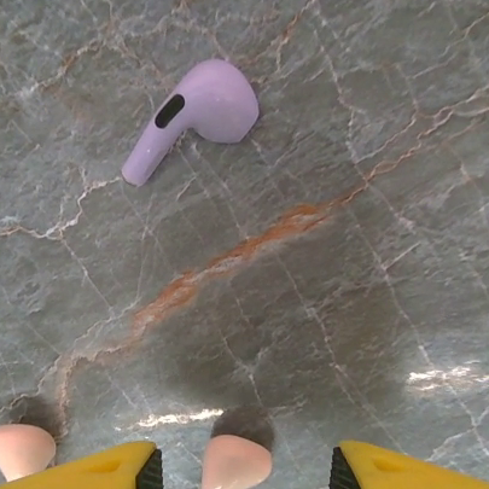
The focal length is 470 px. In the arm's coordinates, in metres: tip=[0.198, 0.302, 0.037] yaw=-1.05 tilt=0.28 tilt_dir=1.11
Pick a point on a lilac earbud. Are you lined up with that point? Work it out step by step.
Lilac earbud: at (193, 114)
Spot straight below the gripper: (261, 408)
Gap right in the picture ≈ -0.012 m
Gap up in the picture ≈ 0.067 m
Picture right, in the arm's axes = (cos(yaw), sin(yaw)) = (cos(-1.05), sin(-1.05)) = (0.498, -0.867)
Picture up, in the arm's axes = (-sin(yaw), cos(yaw)) = (0.867, 0.498)
Move = gap right × picture right + gap up × picture up = -0.012 × (0.498, -0.867) + 0.067 × (0.867, 0.498) = (0.052, 0.044) m
Goal = tip + move = (0.198, 0.302) + (0.052, 0.044) = (0.250, 0.346) m
Length of the move = √(0.052² + 0.044²) = 0.068 m
Lined up (within 0.02 m)? 0.068 ≥ 0.02, so no
